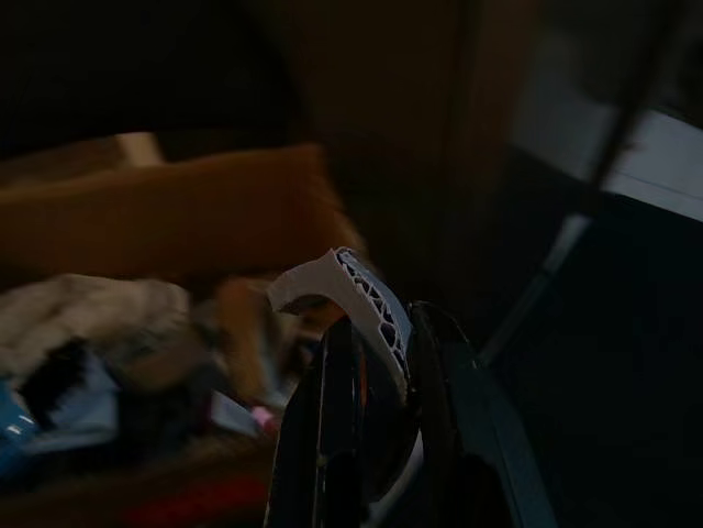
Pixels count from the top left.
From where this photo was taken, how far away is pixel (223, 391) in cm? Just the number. 37.4
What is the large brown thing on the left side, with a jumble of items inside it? an open cardboard box
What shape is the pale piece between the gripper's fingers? It is a curved, hook-like piece that arches over at the top.
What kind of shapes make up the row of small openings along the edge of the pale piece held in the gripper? triangles
